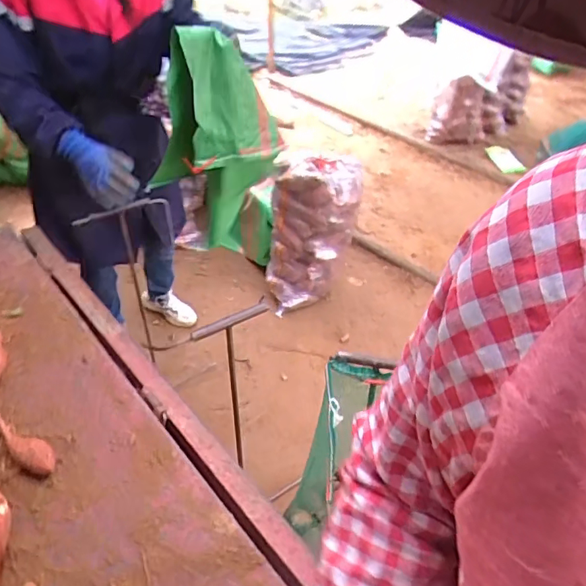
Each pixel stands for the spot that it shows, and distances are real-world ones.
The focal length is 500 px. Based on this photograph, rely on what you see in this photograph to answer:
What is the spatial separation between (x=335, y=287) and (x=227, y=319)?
1282mm

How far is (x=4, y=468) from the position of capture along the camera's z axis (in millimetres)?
710

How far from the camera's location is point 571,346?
0.21 meters

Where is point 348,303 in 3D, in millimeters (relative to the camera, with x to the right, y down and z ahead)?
(237, 43, 2145)

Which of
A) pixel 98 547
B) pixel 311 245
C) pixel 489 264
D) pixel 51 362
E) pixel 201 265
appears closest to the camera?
pixel 489 264

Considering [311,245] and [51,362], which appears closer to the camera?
[51,362]

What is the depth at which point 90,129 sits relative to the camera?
4.406 ft

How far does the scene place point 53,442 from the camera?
0.74 m

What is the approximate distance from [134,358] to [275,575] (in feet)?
1.53

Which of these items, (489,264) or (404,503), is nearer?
(489,264)

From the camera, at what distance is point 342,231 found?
6.424 ft

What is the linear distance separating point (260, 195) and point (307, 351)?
2.368ft

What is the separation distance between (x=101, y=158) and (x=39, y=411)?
61.4 centimetres

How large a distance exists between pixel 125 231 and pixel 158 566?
859 millimetres

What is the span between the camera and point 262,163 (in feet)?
4.29

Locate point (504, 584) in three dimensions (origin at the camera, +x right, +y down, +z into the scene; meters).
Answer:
(0.099, 0.136, 0.236)

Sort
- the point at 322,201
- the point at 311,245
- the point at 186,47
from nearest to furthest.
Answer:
1. the point at 186,47
2. the point at 322,201
3. the point at 311,245

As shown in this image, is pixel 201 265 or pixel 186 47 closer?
pixel 186 47

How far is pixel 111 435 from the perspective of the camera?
76.3 cm

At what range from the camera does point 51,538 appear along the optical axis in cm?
64.8

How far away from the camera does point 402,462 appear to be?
369mm

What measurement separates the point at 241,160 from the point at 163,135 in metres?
0.39

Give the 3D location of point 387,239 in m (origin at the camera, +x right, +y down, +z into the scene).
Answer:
(0.470, -0.266, 2.525)
